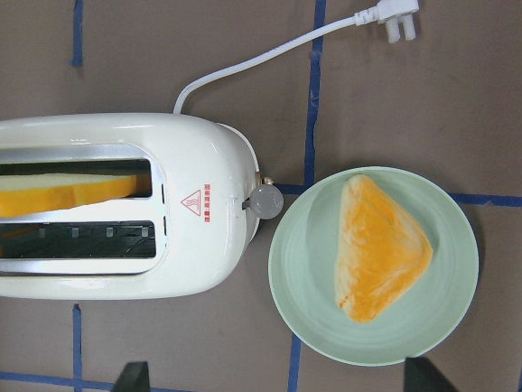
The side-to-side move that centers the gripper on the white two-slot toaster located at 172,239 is 6.0 centimeters left.
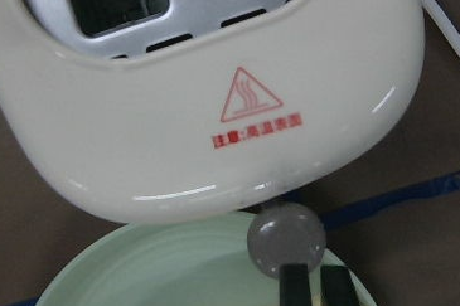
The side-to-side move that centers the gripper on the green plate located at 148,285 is 7.7 centimeters left.
